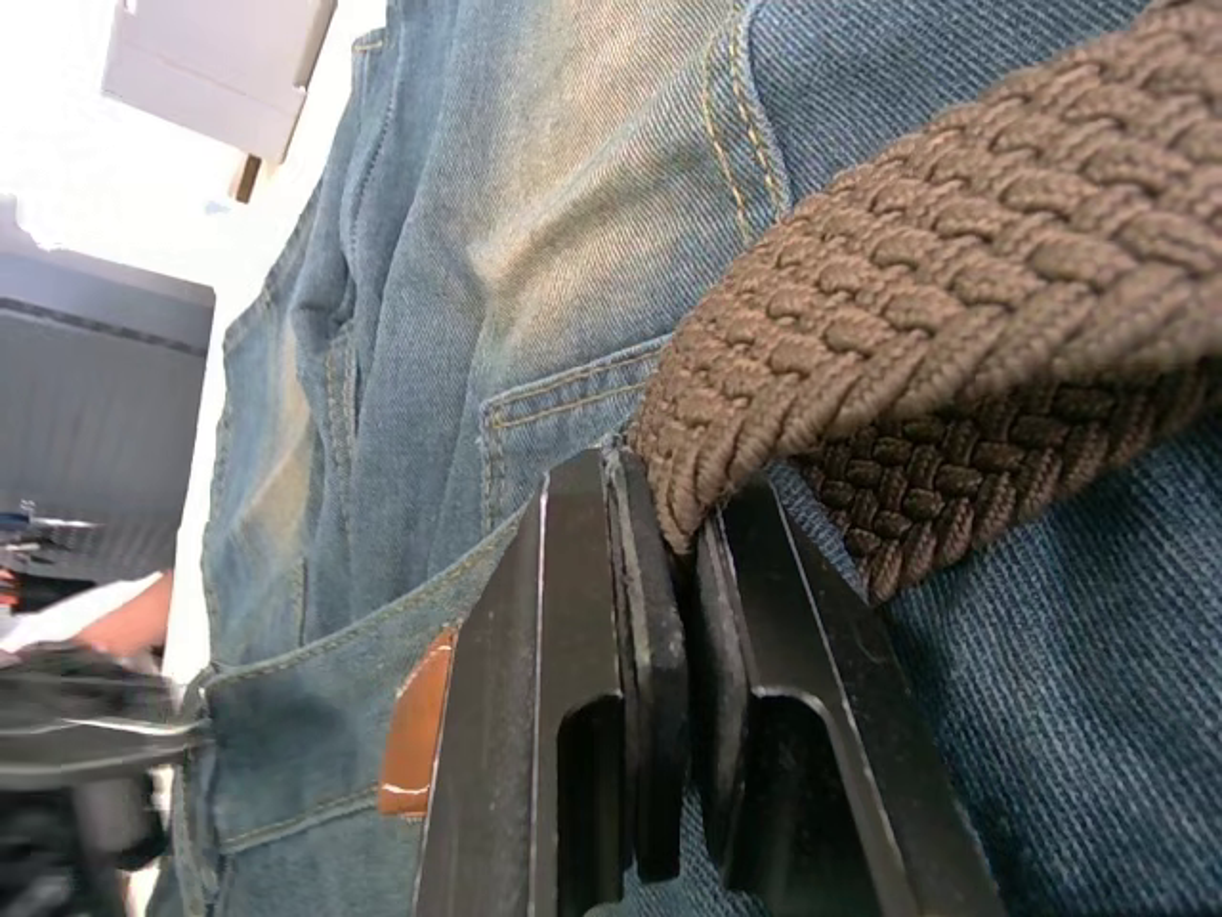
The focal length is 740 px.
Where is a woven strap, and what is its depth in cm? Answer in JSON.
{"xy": [978, 323], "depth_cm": 5.7}
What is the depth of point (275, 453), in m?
0.350
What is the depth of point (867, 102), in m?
0.100
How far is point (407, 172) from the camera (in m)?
0.260
